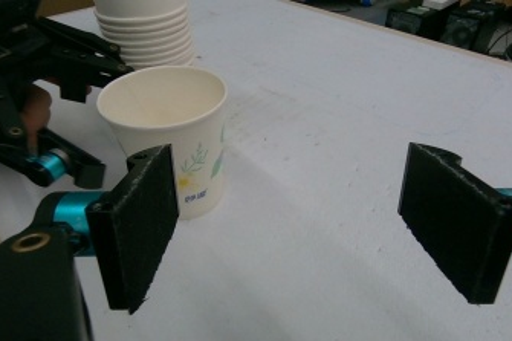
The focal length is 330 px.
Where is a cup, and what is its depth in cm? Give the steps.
Location: (161, 103)
Opposite edges: (144, 69), (220, 193)
Size in pixels = √((220 - 144)² + (193 - 69)²) = 145 px
Real size ≈ 9.2 cm
Distance = focal length · real size / size in pixels = 330 · 9.2 / 145 = 20.9 cm
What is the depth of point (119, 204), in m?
0.076
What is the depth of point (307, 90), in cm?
35.1
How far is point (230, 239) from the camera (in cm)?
21.2
